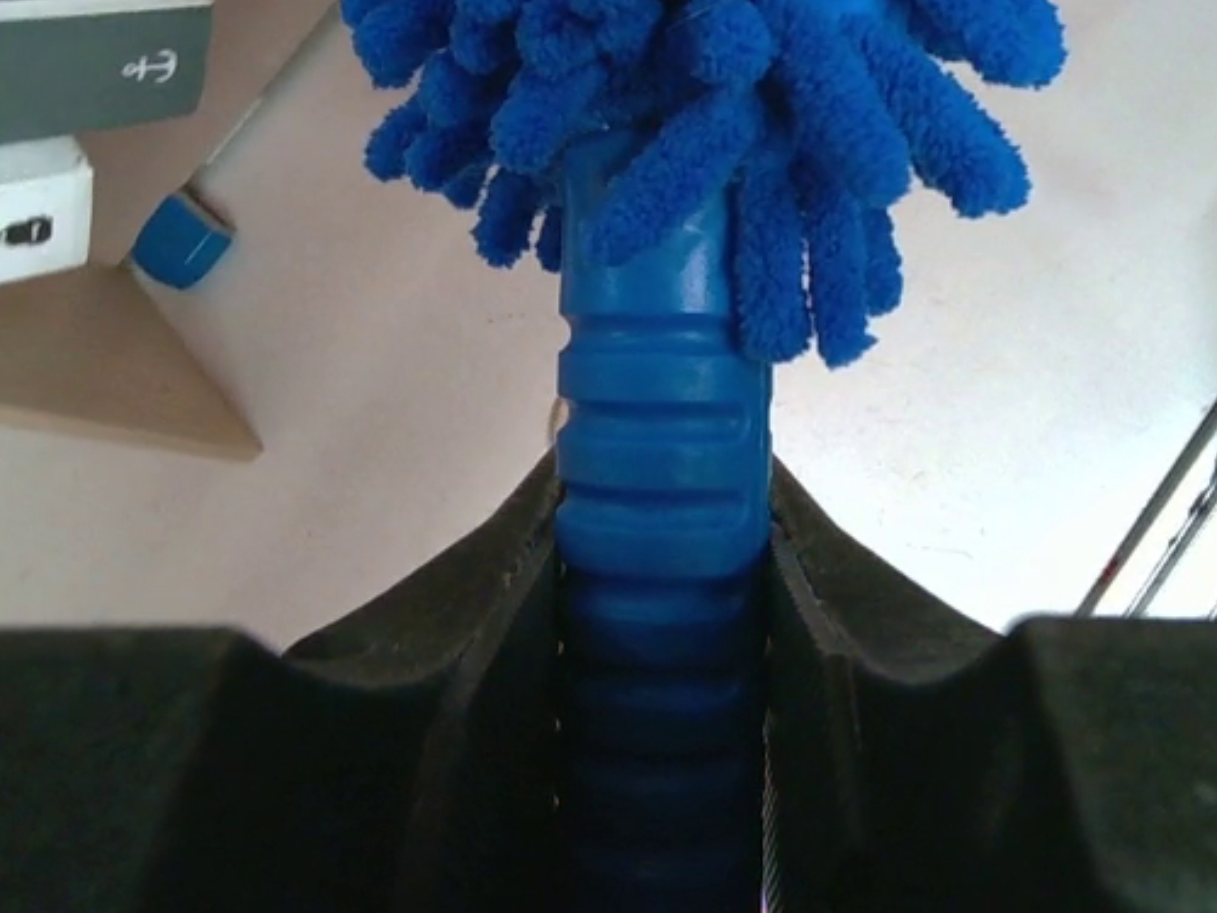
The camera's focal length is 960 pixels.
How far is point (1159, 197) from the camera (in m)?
0.471
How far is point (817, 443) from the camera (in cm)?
47.9
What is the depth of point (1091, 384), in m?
0.459
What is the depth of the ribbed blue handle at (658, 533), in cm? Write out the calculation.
Real size ≈ 2.4 cm
Edges: (558, 532), (767, 535)
Size in the image = √((767 − 558)² + (535 − 532)²) = 209 px
Depth = focal length × real size / size in the image = 960 × 2.4 / 209 = 11.0 cm
